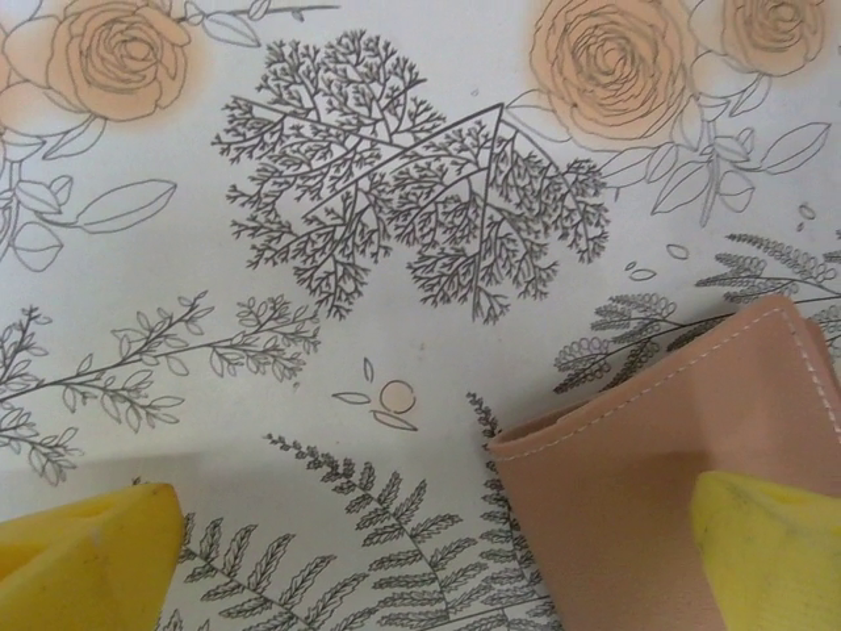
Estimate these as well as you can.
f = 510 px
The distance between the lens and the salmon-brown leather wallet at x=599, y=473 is 10 cm.
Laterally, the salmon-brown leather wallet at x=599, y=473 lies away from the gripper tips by 3 cm to the right.
